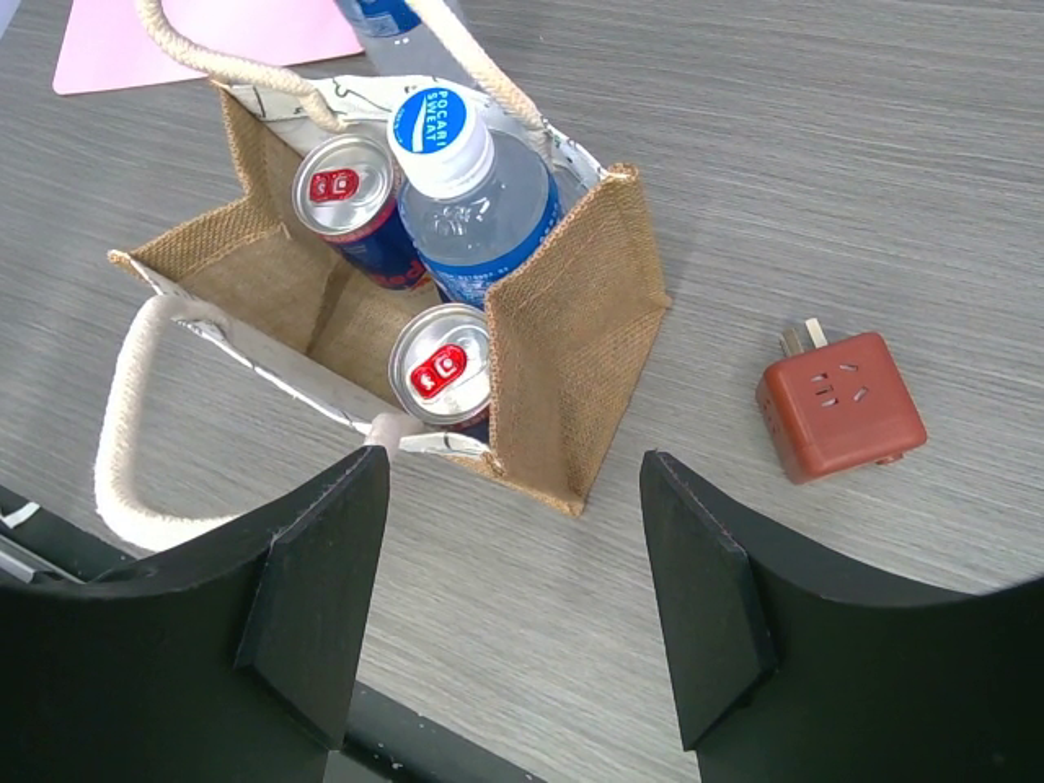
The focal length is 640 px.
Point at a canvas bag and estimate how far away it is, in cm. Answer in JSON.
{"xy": [240, 273], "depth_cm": 32.3}
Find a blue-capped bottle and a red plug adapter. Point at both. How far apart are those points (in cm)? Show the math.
Blue-capped bottle: at (480, 207), depth ≈ 21.9 cm
Red plug adapter: at (836, 403), depth ≈ 29.2 cm
Difference in the image plane ≈ 17.3 cm
Depth difference = 29.2 - 21.9 = 7.3 cm
Straight-line distance = √(difference in the image plane² + depth difference²) = √(17.3² + 7.3²) = 18.8 cm
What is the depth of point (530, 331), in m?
0.275
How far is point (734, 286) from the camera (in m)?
0.372
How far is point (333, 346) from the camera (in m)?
0.418
